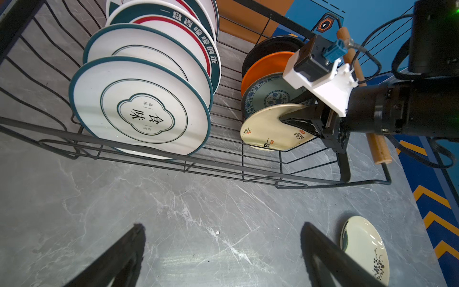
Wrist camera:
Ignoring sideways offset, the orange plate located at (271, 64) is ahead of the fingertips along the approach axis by 0.284 meters.
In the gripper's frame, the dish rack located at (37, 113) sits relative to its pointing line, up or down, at 0.008 meters up.
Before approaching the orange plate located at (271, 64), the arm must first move 0.099 meters to the right and 0.072 meters up.
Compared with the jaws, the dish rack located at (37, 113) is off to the left.
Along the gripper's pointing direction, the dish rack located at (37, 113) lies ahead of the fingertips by 0.196 meters.
